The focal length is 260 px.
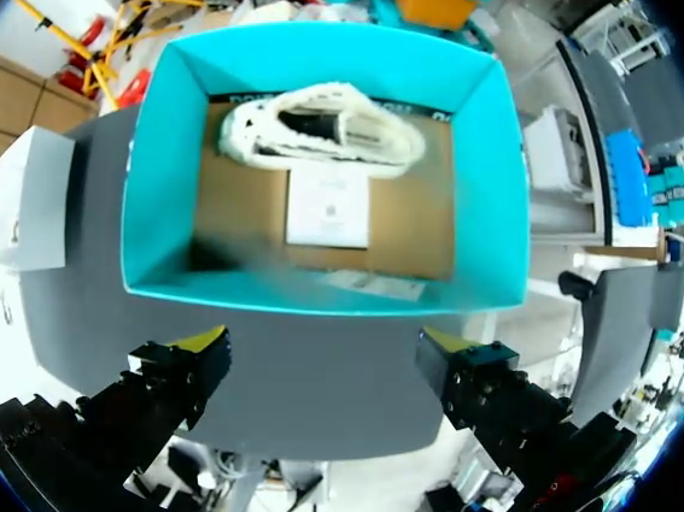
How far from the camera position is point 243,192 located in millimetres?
332

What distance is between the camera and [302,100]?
0.25m

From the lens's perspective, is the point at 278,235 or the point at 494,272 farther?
the point at 278,235

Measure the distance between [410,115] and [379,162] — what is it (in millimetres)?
125

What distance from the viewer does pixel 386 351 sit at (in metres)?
0.36

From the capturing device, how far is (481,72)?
0.22 meters

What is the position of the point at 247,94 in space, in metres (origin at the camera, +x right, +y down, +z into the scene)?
(-0.135, -0.237, 0.303)

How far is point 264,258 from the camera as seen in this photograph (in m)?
0.34

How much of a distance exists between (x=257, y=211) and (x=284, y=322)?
0.527ft

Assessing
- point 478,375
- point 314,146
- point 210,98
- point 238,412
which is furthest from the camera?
point 238,412

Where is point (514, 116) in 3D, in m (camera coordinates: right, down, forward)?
(0.190, -0.146, 0.198)

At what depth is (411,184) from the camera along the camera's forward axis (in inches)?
13.68

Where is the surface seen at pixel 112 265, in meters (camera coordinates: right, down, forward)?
(-0.408, 0.024, 0.321)

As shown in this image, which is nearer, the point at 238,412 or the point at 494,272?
the point at 494,272

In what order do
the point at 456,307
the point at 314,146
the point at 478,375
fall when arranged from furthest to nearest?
the point at 314,146, the point at 456,307, the point at 478,375

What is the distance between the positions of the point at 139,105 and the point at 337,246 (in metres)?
0.46

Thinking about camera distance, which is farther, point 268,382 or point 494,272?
point 268,382

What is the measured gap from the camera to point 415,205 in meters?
0.35

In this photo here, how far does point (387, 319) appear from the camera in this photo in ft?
1.18

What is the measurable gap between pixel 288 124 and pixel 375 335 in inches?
12.29

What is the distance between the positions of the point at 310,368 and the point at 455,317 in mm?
236

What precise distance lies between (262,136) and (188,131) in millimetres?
119

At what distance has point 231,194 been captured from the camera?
331 mm
